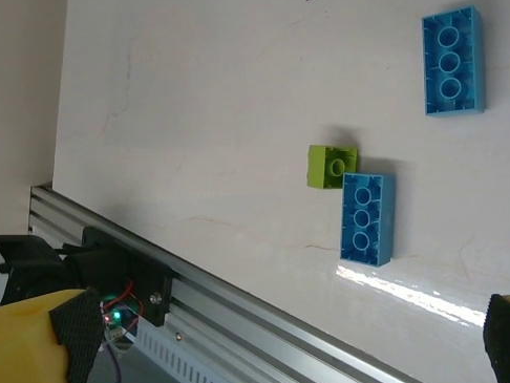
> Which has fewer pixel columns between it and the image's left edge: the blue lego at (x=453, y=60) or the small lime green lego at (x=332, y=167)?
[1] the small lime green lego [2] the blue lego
[1]
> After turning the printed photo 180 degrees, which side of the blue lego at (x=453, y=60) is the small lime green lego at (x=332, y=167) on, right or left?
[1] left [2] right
[2]
